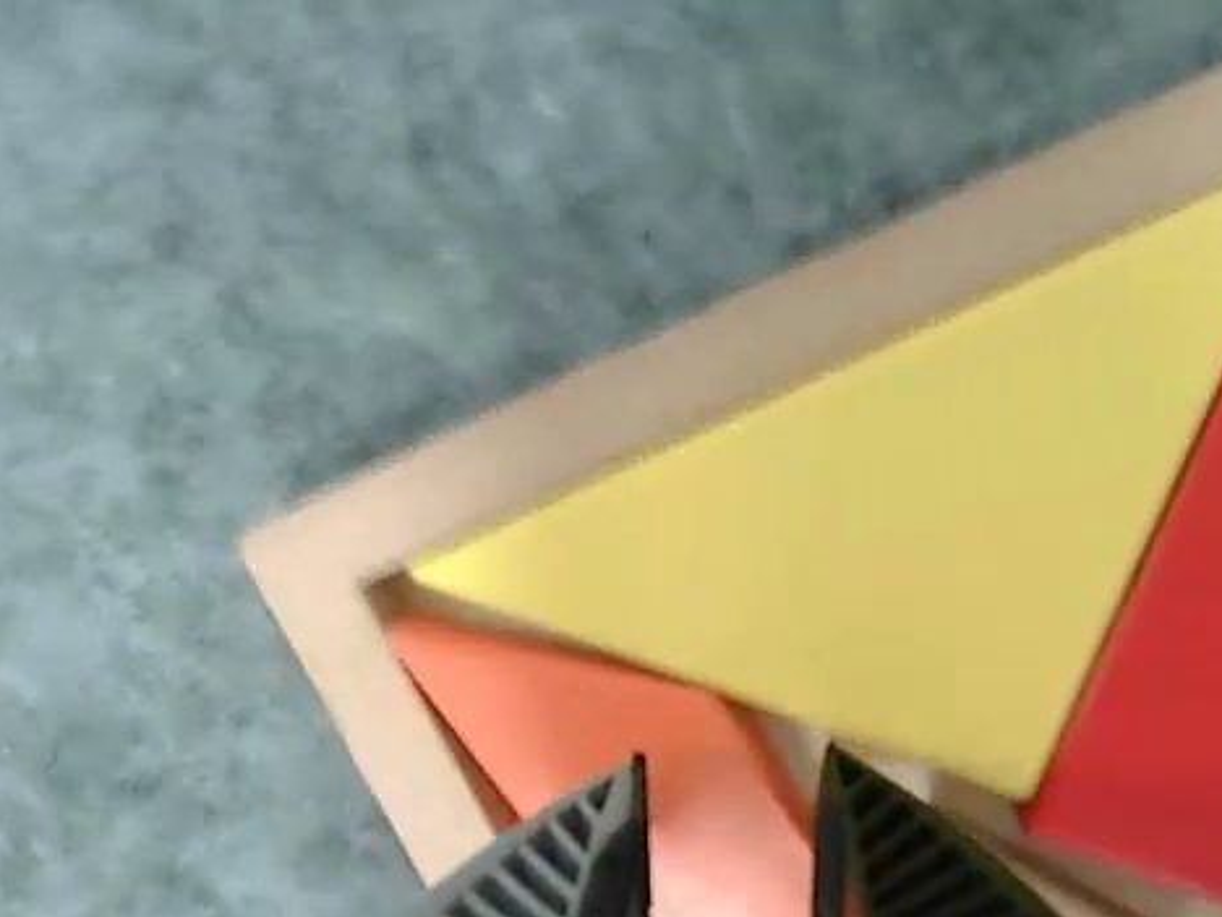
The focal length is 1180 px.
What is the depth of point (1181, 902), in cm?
13.5
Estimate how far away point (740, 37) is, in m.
0.11
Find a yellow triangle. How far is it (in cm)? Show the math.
Position in the image: (889, 555)
Endpoints: (860, 359), (1046, 759)
Apparent size = sqrt((1046 - 860)^2 + (759 - 359)^2) = 441 px
Real size ≈ 4.6 cm
Depth = focal length * real size / apparent size = 1180 * 4.6 / 441 = 12.3 cm
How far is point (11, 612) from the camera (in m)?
0.13
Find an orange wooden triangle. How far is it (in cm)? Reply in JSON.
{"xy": [547, 717], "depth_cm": 12.5}
